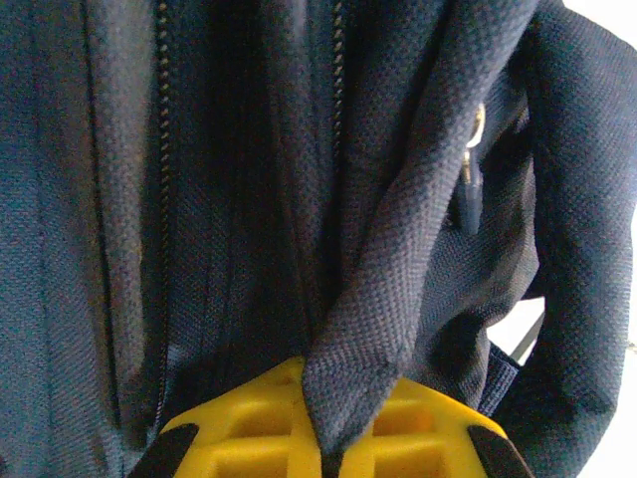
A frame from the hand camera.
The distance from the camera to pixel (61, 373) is 9.0 centimeters.
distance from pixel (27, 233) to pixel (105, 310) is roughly 2.2 centimeters
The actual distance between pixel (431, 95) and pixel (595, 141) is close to 4.5 centimeters.
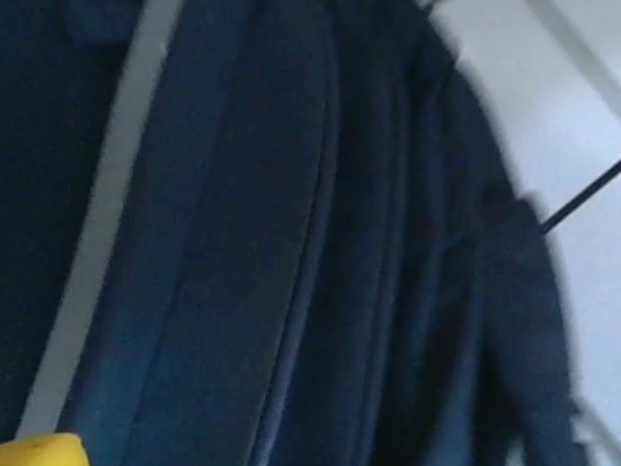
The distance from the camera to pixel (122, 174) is 20.5 centimeters.
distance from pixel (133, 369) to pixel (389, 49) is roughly 11.6 centimeters
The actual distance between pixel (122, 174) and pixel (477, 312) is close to 10.2 centimeters.
